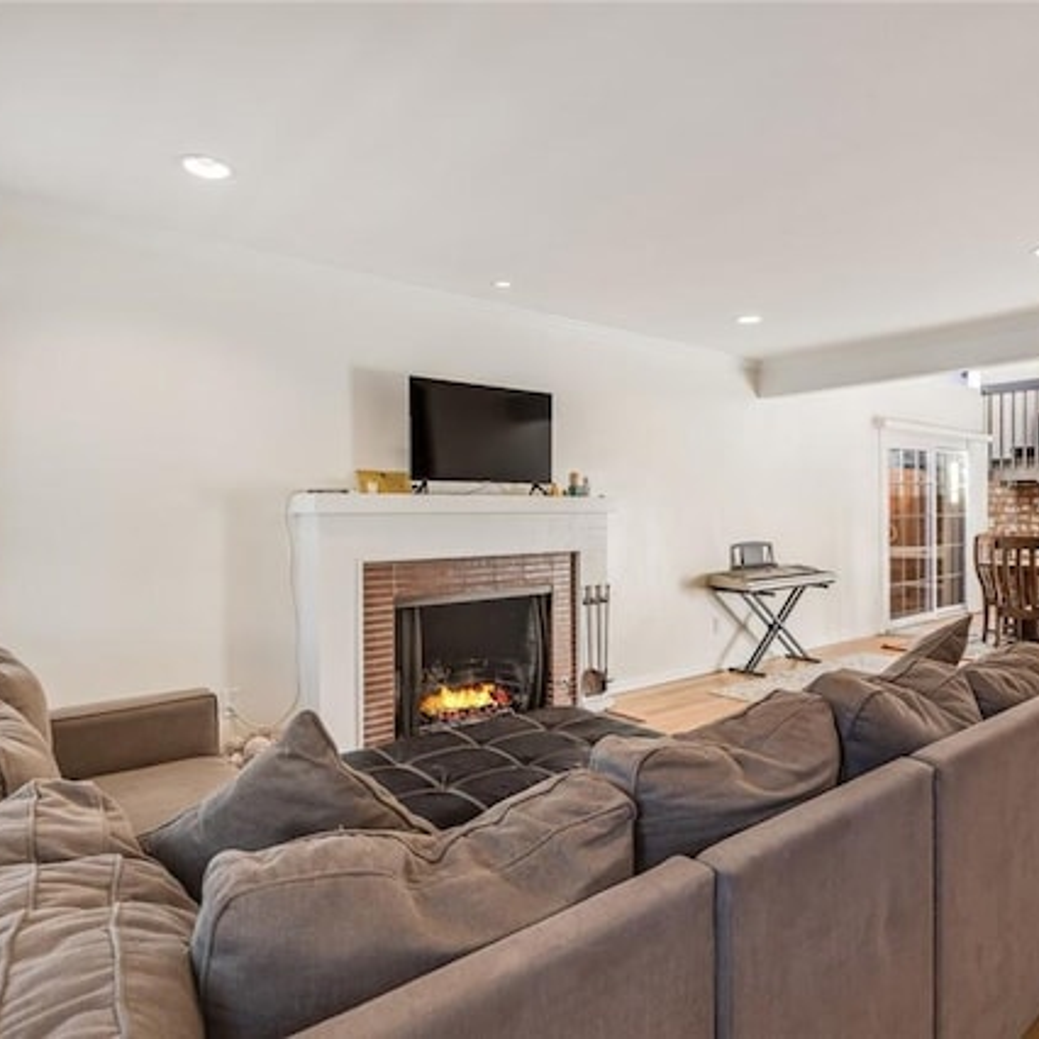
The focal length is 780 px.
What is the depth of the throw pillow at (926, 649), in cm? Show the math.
Opposite edges: (883, 672), (969, 633)
Actual span: about 27.6 cm
Span in the image = sqrt((969 - 883)^2 + (672 - 633)^2) = 94 px
Distance = focal length * actual span / span in the image = 780 * 27.6 / 94 = 229.0 cm
